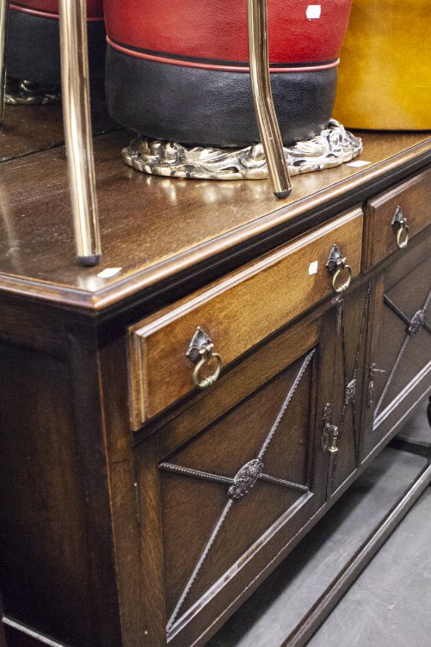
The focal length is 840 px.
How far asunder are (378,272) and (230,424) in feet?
1.62

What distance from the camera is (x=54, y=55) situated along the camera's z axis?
1.47 meters

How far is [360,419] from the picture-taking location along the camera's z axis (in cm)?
162

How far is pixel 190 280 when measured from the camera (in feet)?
3.32

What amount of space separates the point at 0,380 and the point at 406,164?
849mm

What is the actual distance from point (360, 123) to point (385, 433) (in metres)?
0.63

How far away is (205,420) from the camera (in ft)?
3.64

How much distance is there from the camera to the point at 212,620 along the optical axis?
1254 millimetres

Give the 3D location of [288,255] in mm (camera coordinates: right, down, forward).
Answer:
(103, -93, 1193)

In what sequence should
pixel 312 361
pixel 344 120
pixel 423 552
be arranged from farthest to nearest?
pixel 423 552 → pixel 344 120 → pixel 312 361

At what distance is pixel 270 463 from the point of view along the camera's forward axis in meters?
1.33

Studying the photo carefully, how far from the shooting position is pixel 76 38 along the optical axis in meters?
0.90

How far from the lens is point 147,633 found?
1.09 metres

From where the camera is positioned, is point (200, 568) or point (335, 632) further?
point (335, 632)

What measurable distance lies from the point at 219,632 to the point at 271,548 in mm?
462

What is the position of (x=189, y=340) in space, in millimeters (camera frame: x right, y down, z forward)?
(-31, 21, 1014)

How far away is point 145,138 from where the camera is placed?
1.33 metres

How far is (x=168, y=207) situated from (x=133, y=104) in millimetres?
193

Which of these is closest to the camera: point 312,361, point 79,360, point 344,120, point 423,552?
point 79,360

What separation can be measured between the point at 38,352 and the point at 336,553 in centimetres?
121

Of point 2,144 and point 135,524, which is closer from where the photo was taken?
point 135,524

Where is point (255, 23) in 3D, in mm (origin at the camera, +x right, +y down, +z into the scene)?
(53, -391, 1142)
